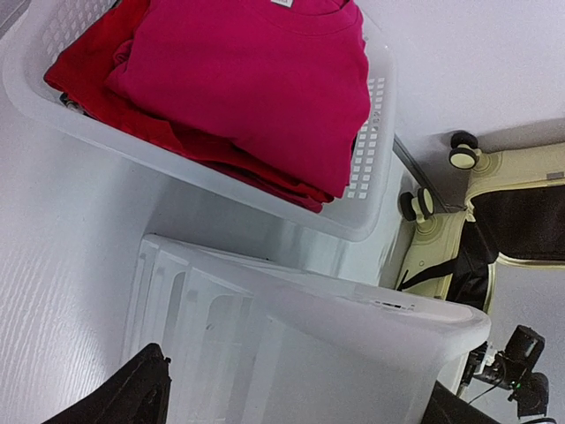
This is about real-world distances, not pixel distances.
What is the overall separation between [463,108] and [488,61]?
113 mm

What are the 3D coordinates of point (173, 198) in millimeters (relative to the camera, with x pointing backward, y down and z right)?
(-283, -9, -99)

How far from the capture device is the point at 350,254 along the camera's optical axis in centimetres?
44.3

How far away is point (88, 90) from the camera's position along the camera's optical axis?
0.164 m

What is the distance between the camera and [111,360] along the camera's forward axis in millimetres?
241

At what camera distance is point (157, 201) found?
0.274 meters

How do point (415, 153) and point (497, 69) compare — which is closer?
point (497, 69)

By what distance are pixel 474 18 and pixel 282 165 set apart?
12.32 inches

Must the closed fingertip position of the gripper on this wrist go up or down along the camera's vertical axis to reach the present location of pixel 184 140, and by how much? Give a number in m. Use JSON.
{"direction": "up", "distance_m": 0.100}

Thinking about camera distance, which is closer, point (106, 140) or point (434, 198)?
point (106, 140)

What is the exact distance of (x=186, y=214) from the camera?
0.959 feet

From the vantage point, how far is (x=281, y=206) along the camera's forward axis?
0.753 ft

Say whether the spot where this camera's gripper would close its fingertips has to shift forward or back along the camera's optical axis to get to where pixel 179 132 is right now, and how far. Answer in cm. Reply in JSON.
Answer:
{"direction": "forward", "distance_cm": 11.0}

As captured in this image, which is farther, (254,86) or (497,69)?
(497,69)

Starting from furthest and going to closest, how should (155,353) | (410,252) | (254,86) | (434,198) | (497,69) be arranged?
(434,198) > (410,252) > (497,69) > (254,86) > (155,353)

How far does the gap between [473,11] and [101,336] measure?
0.543 metres

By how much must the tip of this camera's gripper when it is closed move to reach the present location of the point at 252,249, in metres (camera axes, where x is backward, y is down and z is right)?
(-0.245, -0.005, -0.025)

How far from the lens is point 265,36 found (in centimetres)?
22.0

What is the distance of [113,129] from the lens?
0.156m

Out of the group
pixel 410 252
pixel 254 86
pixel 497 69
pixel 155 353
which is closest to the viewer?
pixel 155 353

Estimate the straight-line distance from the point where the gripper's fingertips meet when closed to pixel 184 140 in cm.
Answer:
16.2

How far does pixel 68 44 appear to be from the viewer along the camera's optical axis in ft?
0.522

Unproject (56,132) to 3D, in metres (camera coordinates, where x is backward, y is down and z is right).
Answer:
(-0.213, -0.066, -0.192)

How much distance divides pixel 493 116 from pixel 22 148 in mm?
627

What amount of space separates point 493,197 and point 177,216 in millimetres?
524

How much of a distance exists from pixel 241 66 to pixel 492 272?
0.814m

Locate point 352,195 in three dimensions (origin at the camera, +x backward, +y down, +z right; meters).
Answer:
(-0.319, -0.012, 0.084)
